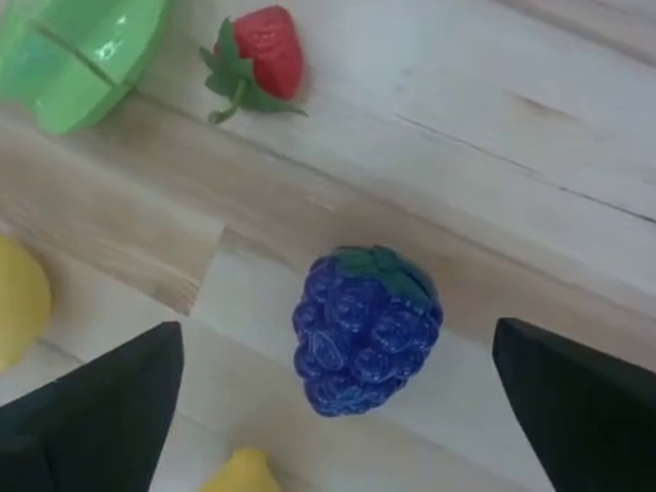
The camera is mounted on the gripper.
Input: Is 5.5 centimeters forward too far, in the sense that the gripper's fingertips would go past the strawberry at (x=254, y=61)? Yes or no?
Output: No
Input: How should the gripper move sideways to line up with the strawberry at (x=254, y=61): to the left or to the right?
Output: Left
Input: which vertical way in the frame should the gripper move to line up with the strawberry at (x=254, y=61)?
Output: Up
